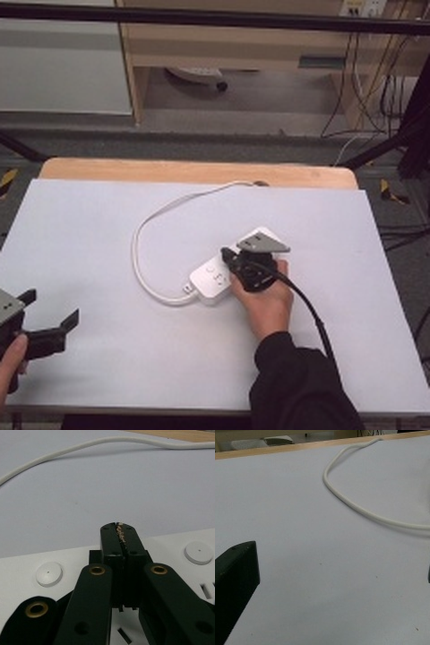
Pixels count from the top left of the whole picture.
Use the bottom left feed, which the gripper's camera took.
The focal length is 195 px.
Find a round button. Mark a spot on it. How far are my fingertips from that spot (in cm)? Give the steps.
Where the fingertips would meet: pixel (114, 552), depth ≈ 11.2 cm
Round button: pixel (48, 573), depth ≈ 10.4 cm
Ahead = object depth − fingertip depth = 10.4 − 11.2 = -0.8 cm
Right of the fingertips ≈ -3.6 cm
Down from the fingertips ≈ 1.1 cm
Distance = √(ahead² + right² + down²) = √((-0.8)² + (-3.6)² + 1.1²) = 3.8 cm
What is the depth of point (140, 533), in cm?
16.2
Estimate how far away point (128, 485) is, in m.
0.211
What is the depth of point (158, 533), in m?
0.160
